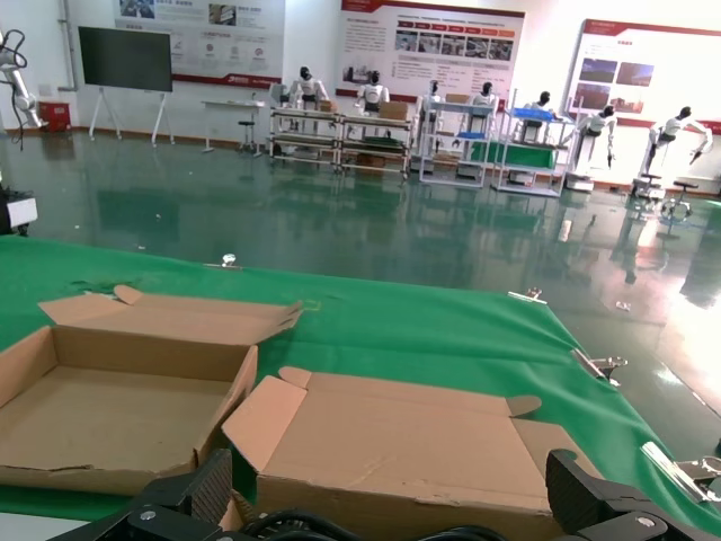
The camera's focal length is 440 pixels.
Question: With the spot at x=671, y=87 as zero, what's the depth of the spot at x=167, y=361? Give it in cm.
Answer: -572.3 cm

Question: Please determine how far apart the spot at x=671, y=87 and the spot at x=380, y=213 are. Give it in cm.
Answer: 488.3 cm

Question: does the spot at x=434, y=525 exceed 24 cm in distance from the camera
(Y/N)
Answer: Y

